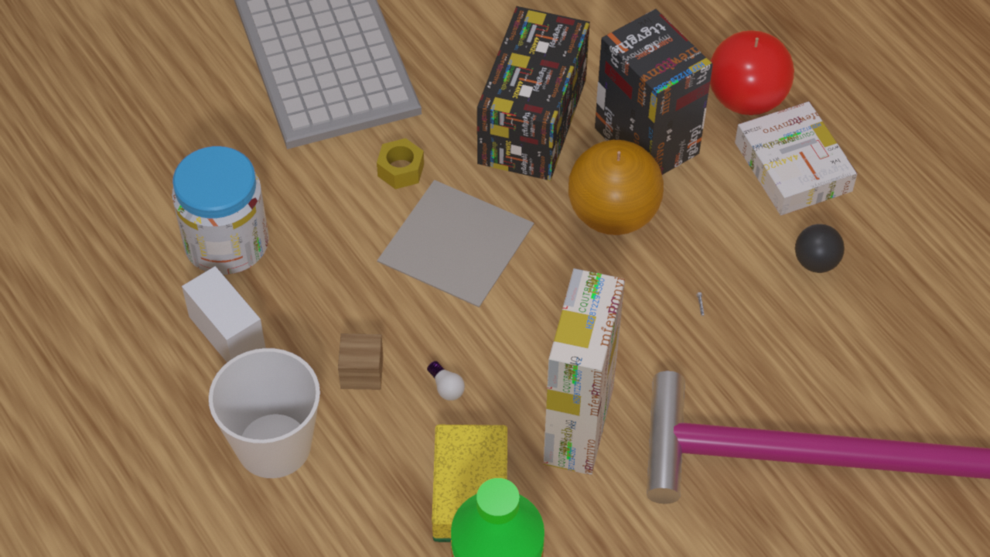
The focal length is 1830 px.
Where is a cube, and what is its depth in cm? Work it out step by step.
Pixel: (360, 361)
Opposite edges: (359, 388), (361, 334)
Apparent size = √((361 − 359)² + (388 − 334)²) = 54 px
Actual size ≈ 4.5 cm
Depth = focal length × actual size ÷ apparent size = 1830 × 4.5 ÷ 54 = 152.5 cm
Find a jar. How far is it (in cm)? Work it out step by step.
Pixel: (220, 210)
Opposite edges: (207, 147), (232, 273)
Apparent size = √((232 − 207)² + (273 − 147)²) = 128 px
Actual size ≈ 11.3 cm
Depth = focal length × actual size ÷ apparent size = 1830 × 11.3 ÷ 128 = 161.6 cm
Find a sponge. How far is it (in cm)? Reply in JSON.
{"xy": [464, 468], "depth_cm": 145.8}
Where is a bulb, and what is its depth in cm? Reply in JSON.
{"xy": [446, 381], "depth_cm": 151.8}
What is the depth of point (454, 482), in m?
1.451
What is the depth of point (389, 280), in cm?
160.4
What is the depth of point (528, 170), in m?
1.663
